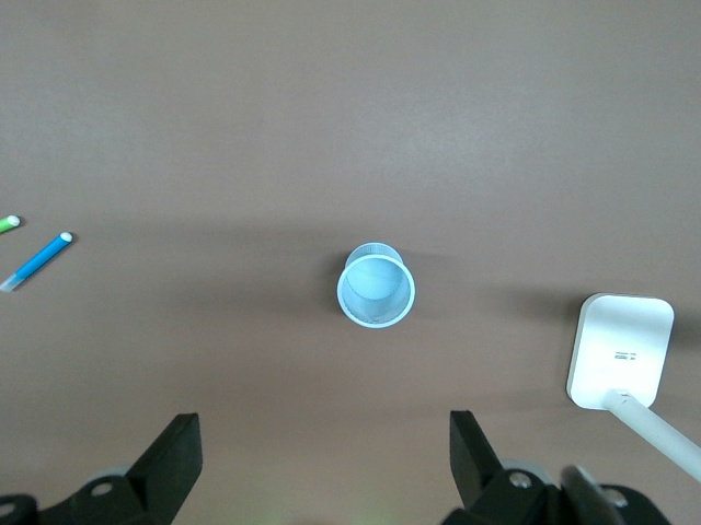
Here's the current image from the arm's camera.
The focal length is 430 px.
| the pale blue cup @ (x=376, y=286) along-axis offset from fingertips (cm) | 42.4 |
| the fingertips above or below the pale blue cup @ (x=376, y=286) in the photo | below |
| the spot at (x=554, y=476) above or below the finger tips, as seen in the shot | below |
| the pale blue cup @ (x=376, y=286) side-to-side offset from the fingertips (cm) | right by 4.7 |
